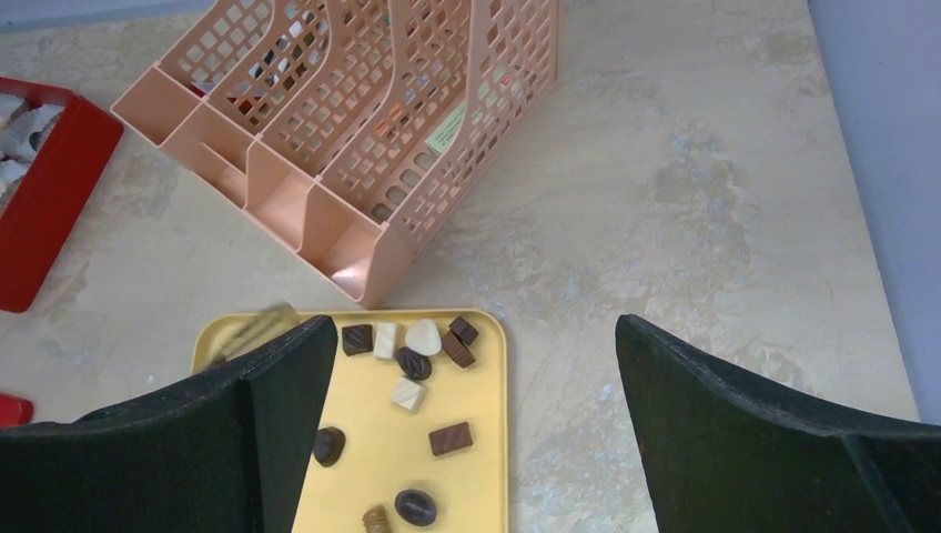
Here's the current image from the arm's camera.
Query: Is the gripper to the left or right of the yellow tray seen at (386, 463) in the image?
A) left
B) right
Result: B
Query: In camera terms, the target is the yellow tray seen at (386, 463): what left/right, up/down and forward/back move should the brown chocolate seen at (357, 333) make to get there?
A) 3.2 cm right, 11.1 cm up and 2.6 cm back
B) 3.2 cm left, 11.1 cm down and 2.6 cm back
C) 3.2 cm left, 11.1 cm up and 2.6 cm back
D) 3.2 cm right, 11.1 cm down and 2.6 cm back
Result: D
